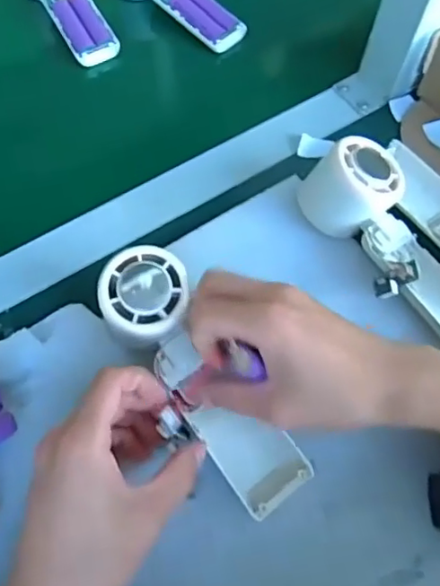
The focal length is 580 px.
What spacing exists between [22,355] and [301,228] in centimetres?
21.6

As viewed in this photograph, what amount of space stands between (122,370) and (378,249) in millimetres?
194

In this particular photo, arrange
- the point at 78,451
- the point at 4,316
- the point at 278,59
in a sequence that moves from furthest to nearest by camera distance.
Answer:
the point at 278,59 > the point at 4,316 > the point at 78,451

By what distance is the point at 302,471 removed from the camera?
0.354 metres

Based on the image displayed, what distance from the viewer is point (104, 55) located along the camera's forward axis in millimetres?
513

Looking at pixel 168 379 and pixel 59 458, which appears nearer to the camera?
pixel 59 458

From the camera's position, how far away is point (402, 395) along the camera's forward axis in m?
0.325

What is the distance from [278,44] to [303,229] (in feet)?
3.098

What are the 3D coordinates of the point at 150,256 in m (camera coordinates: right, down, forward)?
(-0.044, -0.025, 0.358)

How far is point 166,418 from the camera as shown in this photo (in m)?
0.335

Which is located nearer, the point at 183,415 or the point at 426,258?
the point at 183,415

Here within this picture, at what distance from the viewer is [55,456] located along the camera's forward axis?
30.0 cm

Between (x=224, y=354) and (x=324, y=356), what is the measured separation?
5.5 centimetres

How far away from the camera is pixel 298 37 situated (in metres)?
1.199

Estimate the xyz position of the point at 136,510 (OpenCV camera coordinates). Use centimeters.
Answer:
(-4.3, 10.5, 30.9)

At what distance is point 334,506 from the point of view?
1.183 ft

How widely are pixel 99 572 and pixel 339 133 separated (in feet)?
1.228

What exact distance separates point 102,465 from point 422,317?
8.88 inches

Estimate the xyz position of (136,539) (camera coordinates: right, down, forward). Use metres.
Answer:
(-0.042, 0.118, 0.307)

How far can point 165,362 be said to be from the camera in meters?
0.363

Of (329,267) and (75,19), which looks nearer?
(329,267)

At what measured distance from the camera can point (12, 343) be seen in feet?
1.272

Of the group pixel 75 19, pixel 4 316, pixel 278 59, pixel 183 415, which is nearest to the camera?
pixel 183 415
